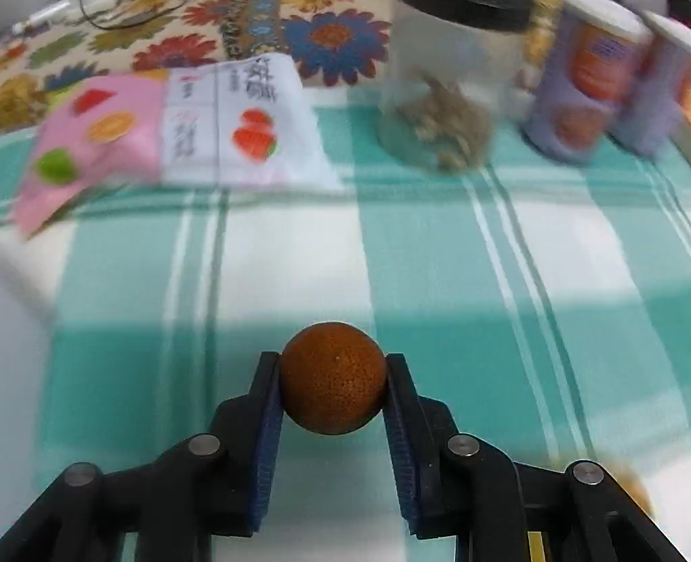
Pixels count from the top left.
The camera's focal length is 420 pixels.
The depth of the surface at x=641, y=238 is 235 millimeters.
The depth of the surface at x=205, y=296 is 203 millimeters.
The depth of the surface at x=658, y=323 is 199 millimeters.
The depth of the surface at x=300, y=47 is 506 millimeters.
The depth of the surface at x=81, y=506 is 55 millimeters.
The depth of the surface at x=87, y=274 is 206 millimeters.
